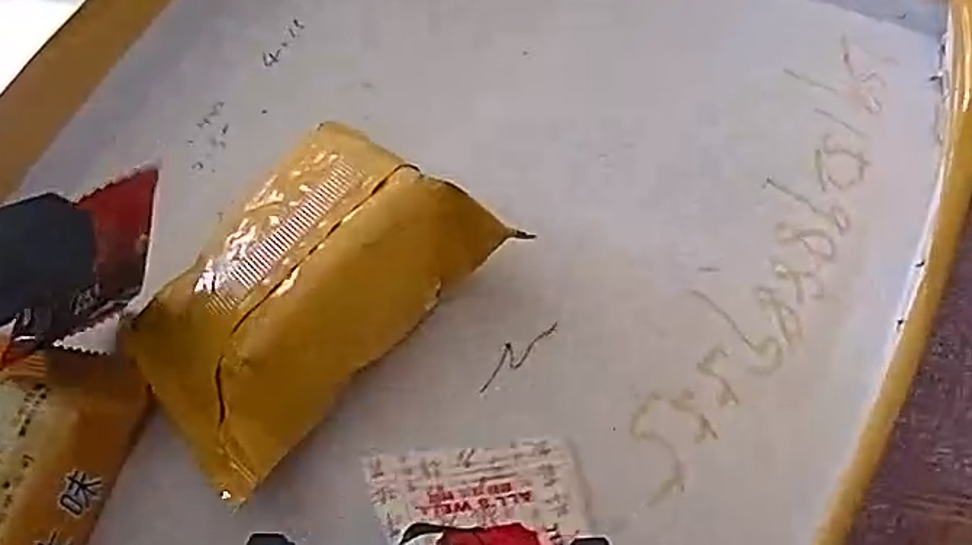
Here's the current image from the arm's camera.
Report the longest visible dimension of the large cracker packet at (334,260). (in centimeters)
7.1 centimeters.
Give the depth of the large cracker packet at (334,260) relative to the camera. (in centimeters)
17.1 centimeters.
